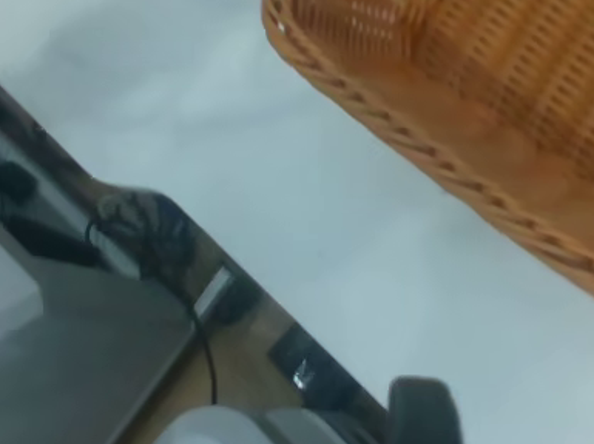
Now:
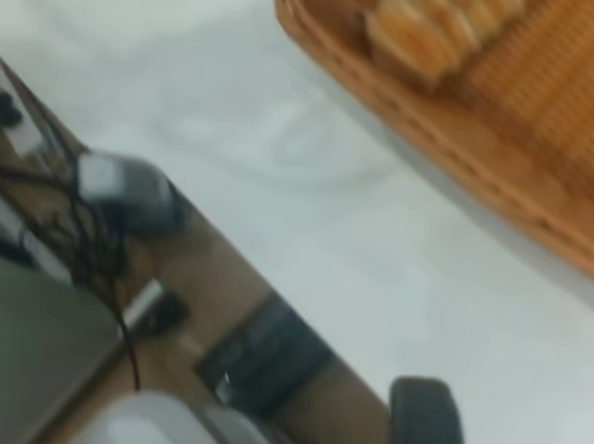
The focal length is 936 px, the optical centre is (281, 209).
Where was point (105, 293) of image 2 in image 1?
[175, 285]
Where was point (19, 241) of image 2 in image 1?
[85, 236]
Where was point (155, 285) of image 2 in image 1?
[223, 274]
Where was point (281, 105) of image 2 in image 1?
[295, 123]
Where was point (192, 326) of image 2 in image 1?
[264, 310]
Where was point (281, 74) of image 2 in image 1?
[293, 88]
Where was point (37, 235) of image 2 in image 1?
[102, 229]
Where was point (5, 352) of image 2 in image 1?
[75, 357]
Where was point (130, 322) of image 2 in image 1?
[202, 314]
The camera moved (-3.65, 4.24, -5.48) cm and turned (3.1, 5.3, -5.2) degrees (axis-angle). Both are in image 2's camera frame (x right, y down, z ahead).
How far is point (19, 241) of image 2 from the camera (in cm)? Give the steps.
Same point in image 1: (85, 236)
Lens distortion: small
Corrected for the turn = (85, 236) rotated by (-3.1, -5.3, 5.2) degrees = (-12, 266)
Parallax in x = -12 - 19 = -31 px
Pixels from centre = -12 - 281 = -293 px
Depth = (focal length · move right - pixels from centre · move ahead) / parallax = (936 · (-3.65) - (-293) · (-5.48)) / (-31) = (-3416.4 - 1605.64) / (-31) = -5022.04 / (-31) = 162.0 cm
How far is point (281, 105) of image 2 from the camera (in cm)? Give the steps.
Same point in image 1: (295, 123)
Lens distortion: small
Corrected for the turn = (295, 123) rotated by (-3.1, -5.3, 5.2) degrees = (214, 171)
Parallax in x = 214 - 281 = -67 px
Pixels from centre = 214 - 281 = -67 px
Depth = (focal length · move right - pixels from centre · move ahead) / parallax = (936 · (-3.65) - (-67) · (-5.48)) / (-67) = (-3416.4 - 367.16) / (-67) = -3783.56 / (-67) = 56.5 cm
